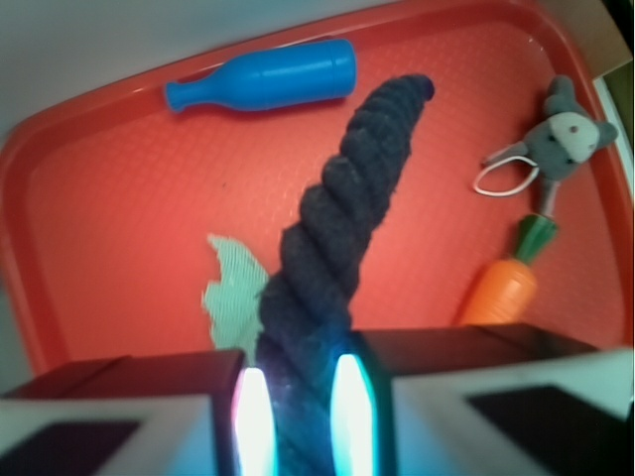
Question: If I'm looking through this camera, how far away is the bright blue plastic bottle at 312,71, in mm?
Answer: Maybe 178 millimetres.

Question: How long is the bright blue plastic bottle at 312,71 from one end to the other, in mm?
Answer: 108 millimetres.

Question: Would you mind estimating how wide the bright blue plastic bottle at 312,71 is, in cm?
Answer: Around 3 centimetres, I'd say.

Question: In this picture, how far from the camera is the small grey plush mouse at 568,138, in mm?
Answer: Estimated at 180 millimetres.

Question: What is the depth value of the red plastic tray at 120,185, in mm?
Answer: 196 millimetres from the camera.

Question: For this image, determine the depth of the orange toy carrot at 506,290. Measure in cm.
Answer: Approximately 19 centimetres.

